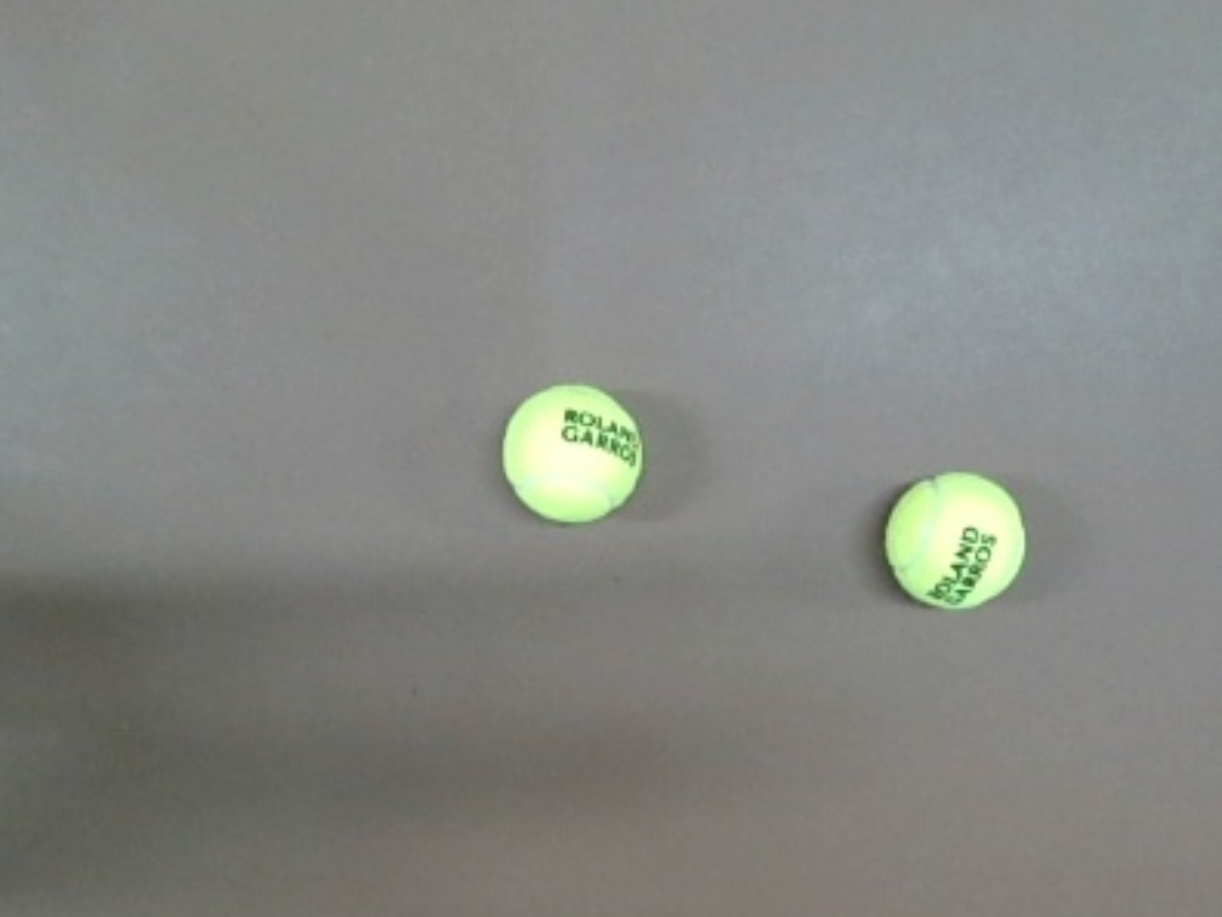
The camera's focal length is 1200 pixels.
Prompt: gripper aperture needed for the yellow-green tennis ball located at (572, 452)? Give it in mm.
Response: 65 millimeters.

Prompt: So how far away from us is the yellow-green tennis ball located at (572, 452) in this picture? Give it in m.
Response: 0.570 meters.

